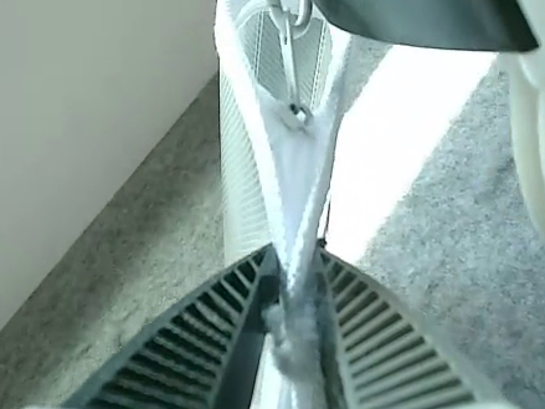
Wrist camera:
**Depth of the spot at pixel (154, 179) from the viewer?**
Roughly 57.2 cm.

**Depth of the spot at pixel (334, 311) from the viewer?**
Roughly 10.4 cm.

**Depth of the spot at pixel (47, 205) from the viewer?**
Roughly 55.2 cm.

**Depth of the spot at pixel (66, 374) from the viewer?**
Roughly 46.1 cm.

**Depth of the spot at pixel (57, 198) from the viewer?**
Roughly 55.7 cm.

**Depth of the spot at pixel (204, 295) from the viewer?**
Roughly 11.4 cm.

